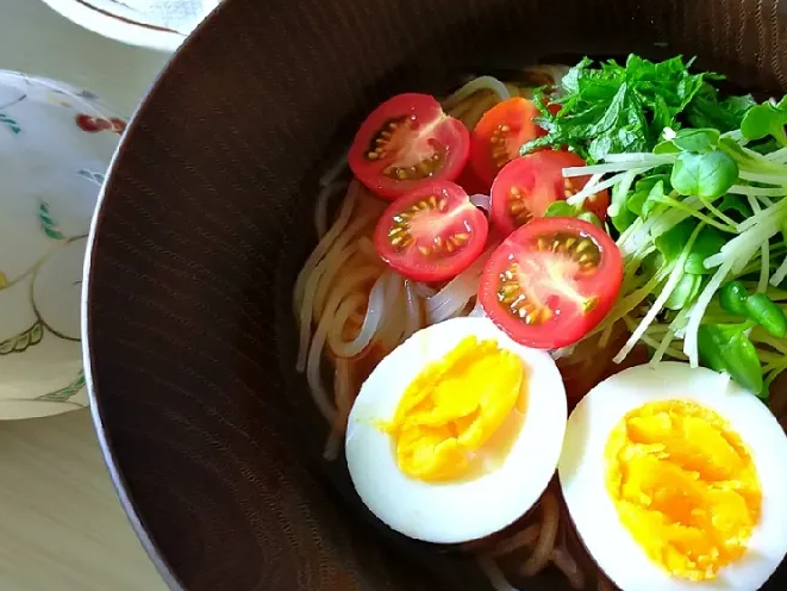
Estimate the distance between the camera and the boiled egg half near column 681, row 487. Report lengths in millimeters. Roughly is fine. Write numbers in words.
two hundred forty-one millimetres
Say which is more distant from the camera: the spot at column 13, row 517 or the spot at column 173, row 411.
the spot at column 13, row 517
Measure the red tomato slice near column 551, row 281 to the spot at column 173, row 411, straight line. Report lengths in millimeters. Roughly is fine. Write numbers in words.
seventy-eight millimetres
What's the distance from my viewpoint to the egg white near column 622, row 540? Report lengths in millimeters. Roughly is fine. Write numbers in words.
two hundred forty millimetres
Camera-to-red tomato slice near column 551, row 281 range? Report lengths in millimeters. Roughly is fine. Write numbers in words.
two hundred fifty-four millimetres
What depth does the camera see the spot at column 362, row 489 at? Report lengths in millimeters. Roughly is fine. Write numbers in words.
two hundred forty-eight millimetres
